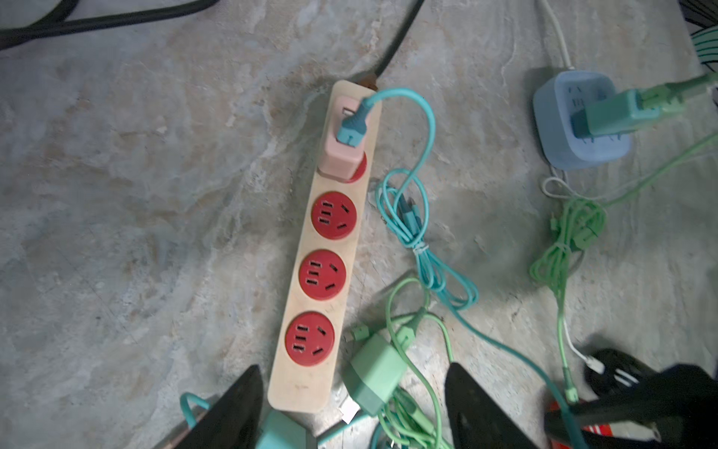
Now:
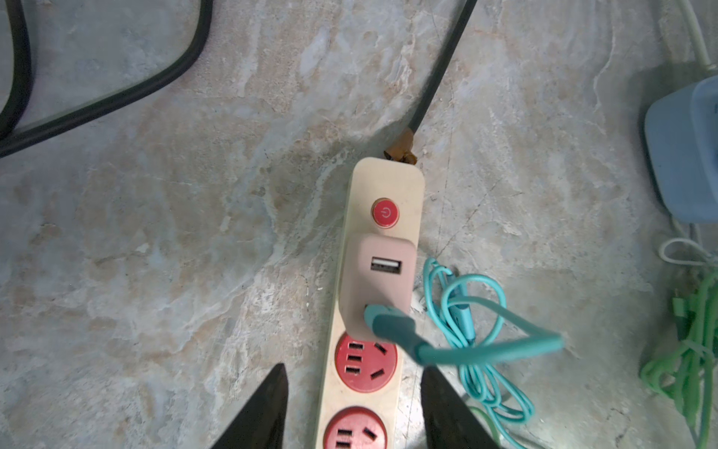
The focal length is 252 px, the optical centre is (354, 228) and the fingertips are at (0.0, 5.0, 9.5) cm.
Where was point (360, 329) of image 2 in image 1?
[331, 184]
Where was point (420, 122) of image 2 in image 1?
[383, 72]
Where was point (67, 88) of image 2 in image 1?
[110, 2]
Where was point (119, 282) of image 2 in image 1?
[139, 153]
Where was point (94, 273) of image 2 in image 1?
[118, 142]
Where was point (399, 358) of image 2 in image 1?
[358, 220]
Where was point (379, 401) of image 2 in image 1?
[341, 249]
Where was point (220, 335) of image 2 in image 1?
[219, 204]
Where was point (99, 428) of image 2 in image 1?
[109, 266]
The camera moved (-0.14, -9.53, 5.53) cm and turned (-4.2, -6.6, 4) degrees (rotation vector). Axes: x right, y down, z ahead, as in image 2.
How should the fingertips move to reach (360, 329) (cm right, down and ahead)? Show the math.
Match in image 1: (331, 184)
Lens distortion: small
Corrected for the turn = (331, 184) rotated by (4.2, 6.6, -4) degrees = (356, 166)
Parallax in y = 166 − 329 = -163 px
Pixels from centre = 166 − 228 = -62 px
Depth = (focal length × move down − pixels from centre × move ahead) / parallax = (252 × (-9.53) − (-62) × 5.53) / (-163) = (-2401.56 − (-342.86)) / (-163) = -2058.7 / (-163) = 12.6 cm
Right of the camera ≈ 0.3 cm
Down from the camera ≈ 4.7 cm
From the fingertips = (right, down, depth) − fingertips = (0.3, 4.7, 12.6) − (0.0, 5.0, 9.5) = (0.3, -0.3, 3.1) cm
Is that point where the fingertips would close? no
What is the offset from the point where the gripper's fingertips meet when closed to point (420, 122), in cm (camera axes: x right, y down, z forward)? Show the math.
Match in image 1: (383, 72)
Lens distortion: small, but non-square pixels can throw off triangulation
Estimated depth ≈ 18.5 cm
Right of the camera ≈ 4.9 cm
Down from the camera ≈ -7.3 cm
From the fingertips = (right, down, depth) − fingertips = (4.9, -7.3, 18.5) − (0.0, 5.0, 9.5) = (4.9, -12.3, 9.0) cm
Is that point where the fingertips would close? no
